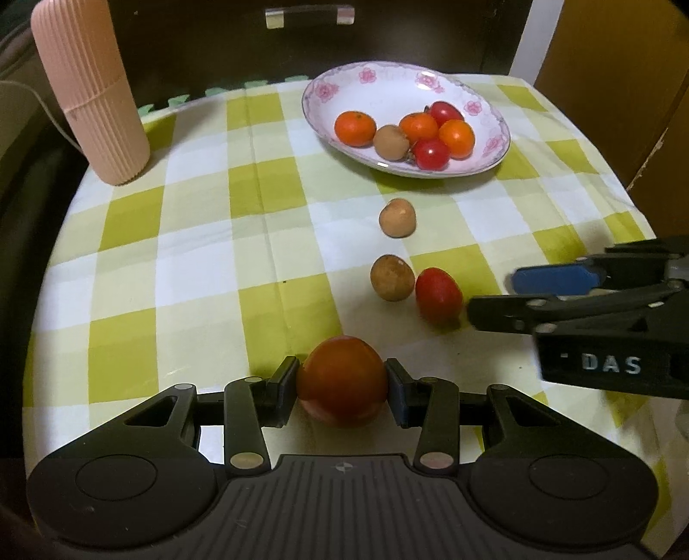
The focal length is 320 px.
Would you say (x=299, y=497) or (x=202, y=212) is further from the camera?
(x=202, y=212)

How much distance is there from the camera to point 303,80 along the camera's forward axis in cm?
30.0

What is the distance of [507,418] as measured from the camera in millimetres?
72

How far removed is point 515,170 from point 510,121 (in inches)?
3.57

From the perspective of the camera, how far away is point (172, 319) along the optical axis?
0.575 ft

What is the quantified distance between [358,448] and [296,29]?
37.7cm

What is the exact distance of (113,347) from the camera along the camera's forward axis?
0.530 feet

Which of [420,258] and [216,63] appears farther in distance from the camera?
[216,63]

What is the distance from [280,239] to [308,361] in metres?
0.102

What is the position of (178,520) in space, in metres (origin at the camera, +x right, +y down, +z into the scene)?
(-0.029, 0.041, 0.041)

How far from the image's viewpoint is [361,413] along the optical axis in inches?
4.85

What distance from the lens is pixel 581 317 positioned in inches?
4.20

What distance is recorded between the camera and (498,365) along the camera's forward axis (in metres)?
0.176

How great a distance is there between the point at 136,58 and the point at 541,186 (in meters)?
0.439

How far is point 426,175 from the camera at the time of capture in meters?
0.202

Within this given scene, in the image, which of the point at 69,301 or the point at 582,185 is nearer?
the point at 69,301

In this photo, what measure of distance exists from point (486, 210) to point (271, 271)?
17.0 centimetres

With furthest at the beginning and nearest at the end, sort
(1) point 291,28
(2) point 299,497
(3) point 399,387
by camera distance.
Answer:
(1) point 291,28, (3) point 399,387, (2) point 299,497

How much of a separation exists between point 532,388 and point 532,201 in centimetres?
16.4

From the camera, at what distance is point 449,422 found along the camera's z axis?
0.076 meters

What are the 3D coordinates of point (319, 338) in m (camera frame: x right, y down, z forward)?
(-0.014, 0.026, 0.178)

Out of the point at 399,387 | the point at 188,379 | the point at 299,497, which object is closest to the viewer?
the point at 299,497

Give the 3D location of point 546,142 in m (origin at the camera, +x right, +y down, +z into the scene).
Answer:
(0.229, -0.168, 0.282)
